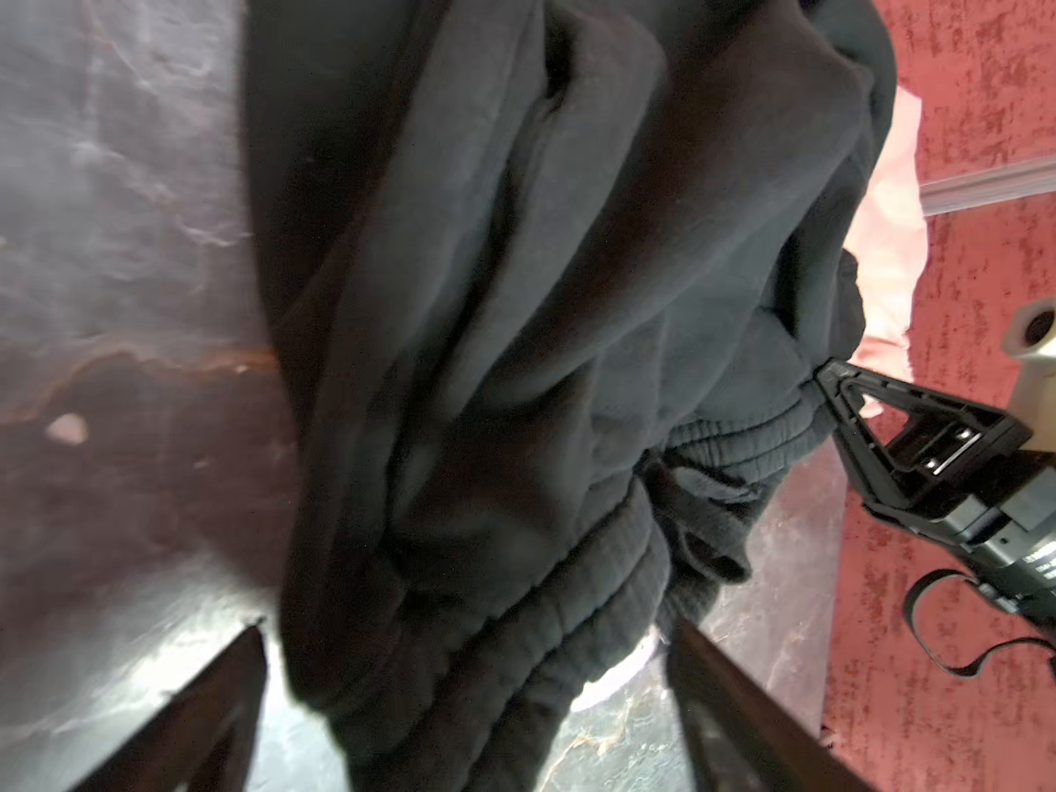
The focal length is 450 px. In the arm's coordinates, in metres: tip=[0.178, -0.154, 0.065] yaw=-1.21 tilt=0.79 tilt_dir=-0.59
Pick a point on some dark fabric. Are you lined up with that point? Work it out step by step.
Dark fabric: at (558, 191)
Spot straight below the gripper: (337, 558)
Gap right in the picture ≈ 0.026 m
Gap up in the picture ≈ 0.095 m
Picture right, in the arm's axes = (cos(yaw), sin(yaw)) = (cos(-1.21), sin(-1.21)) = (0.353, -0.936)
Picture up, in the arm's axes = (-sin(yaw), cos(yaw)) = (0.936, 0.353)
Move = gap right · picture right + gap up · picture up = 0.026 · (0.353, -0.936) + 0.095 · (0.936, 0.353) = (0.098, 0.009) m
Target = tip + move = (0.178, -0.154) + (0.098, 0.009) = (0.276, -0.145) m
Length of the move = √(0.098² + 0.009²) = 0.098 m
Lined up (within 0.02 m)? 0.098 ≥ 0.02, so no
